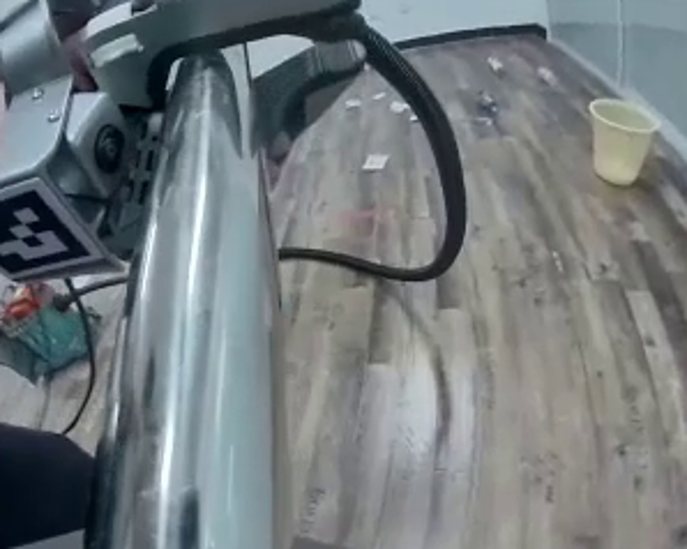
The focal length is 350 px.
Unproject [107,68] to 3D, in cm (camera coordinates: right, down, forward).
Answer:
(-8.2, -8.8, 11.2)

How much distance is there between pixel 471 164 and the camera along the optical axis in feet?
5.262

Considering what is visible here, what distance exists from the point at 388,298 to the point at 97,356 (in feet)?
4.003

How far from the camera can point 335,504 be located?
73.0 cm

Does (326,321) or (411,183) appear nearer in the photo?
(326,321)

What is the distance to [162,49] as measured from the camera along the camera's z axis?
0.121 metres

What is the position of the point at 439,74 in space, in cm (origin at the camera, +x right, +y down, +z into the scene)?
(70.6, -132.3, 244.6)

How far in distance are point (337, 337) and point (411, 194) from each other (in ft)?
2.397

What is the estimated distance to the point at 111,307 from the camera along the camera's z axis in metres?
1.467

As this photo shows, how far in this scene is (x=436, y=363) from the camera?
0.972 m

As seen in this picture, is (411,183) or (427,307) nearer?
(427,307)

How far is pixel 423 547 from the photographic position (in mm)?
640

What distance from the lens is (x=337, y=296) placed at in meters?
1.207

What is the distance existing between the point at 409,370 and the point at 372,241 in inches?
21.70

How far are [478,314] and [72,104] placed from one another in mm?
1091

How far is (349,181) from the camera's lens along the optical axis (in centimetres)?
170.5

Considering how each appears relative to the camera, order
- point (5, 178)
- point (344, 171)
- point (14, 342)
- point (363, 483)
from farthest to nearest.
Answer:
point (344, 171), point (14, 342), point (363, 483), point (5, 178)
